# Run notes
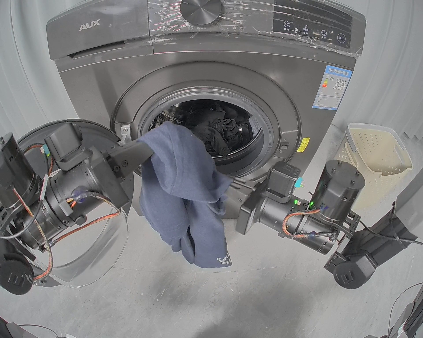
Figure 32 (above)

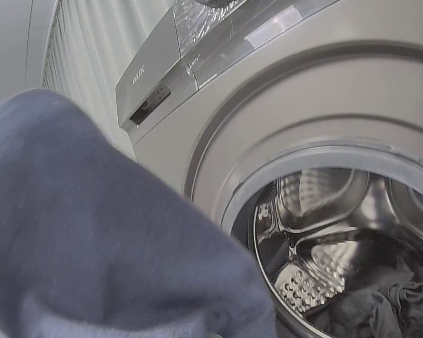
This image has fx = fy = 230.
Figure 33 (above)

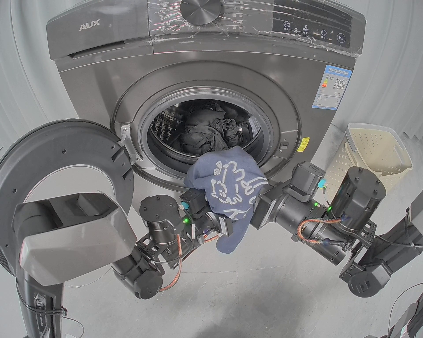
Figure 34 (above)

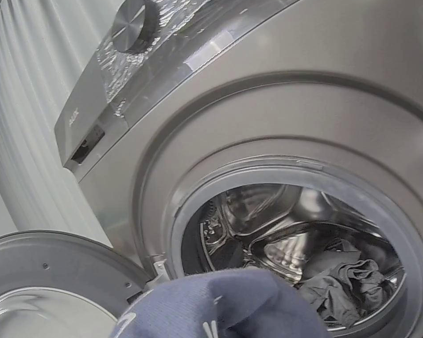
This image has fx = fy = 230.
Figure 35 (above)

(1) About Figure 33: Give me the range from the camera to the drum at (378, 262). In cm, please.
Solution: 39.6cm.
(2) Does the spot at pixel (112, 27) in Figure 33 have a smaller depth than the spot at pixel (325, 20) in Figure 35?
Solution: No.
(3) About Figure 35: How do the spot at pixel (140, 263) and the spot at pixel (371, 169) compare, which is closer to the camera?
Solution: The spot at pixel (371, 169).
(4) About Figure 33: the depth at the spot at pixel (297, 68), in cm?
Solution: 17.8cm.
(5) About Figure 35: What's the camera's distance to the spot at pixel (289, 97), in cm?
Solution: 17.8cm.
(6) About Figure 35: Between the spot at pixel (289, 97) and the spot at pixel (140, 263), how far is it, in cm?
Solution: 32.5cm.
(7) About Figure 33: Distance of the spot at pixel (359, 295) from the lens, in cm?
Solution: 32.0cm.
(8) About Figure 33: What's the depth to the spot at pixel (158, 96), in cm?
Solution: 30.6cm.
